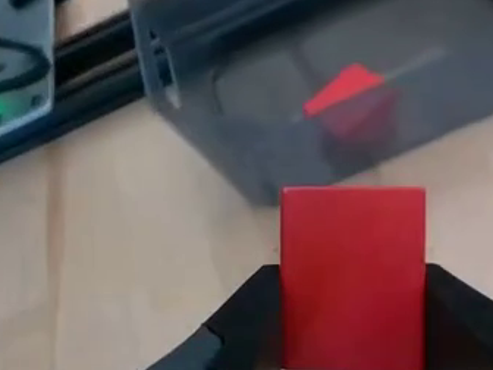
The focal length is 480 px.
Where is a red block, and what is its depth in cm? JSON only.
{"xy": [352, 238], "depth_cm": 9.5}
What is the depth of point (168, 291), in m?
0.234
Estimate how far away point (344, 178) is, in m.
0.233
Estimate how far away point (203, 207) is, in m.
0.255
